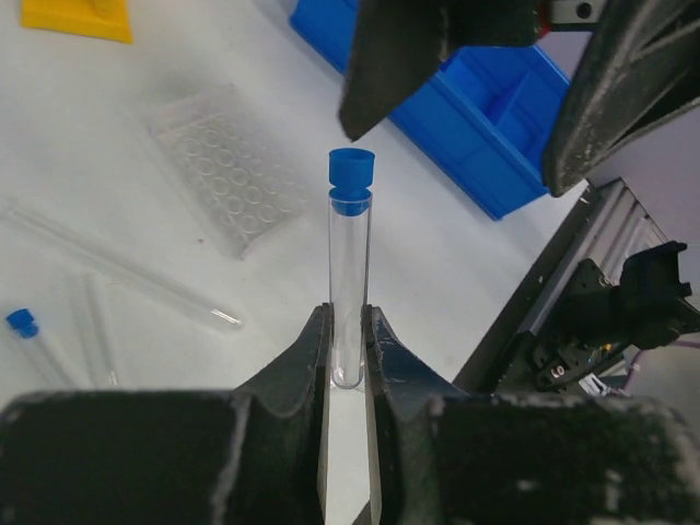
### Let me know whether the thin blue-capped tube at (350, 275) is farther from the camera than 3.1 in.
Yep

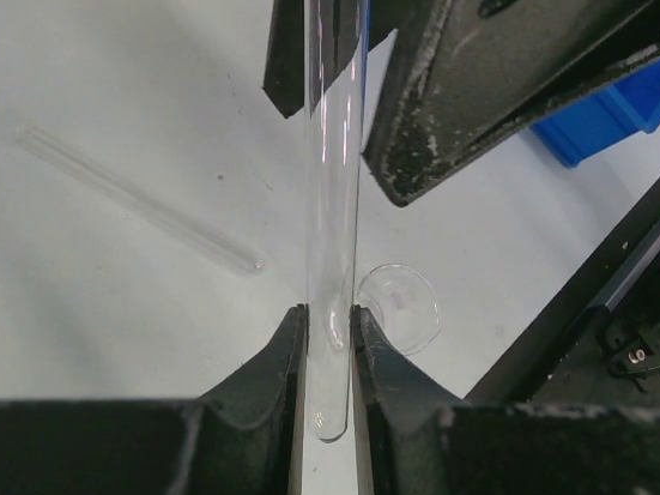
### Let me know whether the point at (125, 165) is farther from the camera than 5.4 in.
Yep

